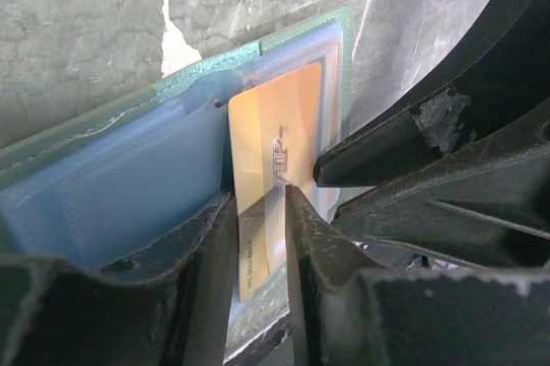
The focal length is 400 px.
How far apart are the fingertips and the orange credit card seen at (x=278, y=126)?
27 mm

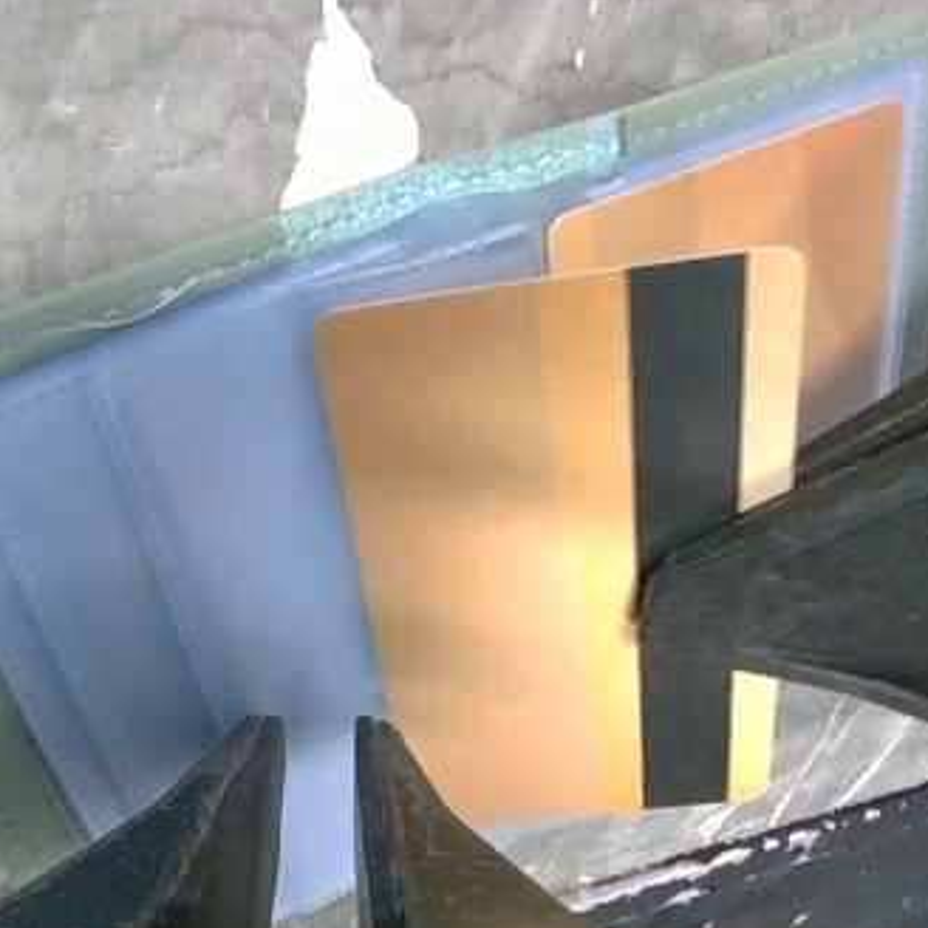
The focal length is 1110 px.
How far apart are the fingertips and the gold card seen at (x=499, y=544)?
33 mm

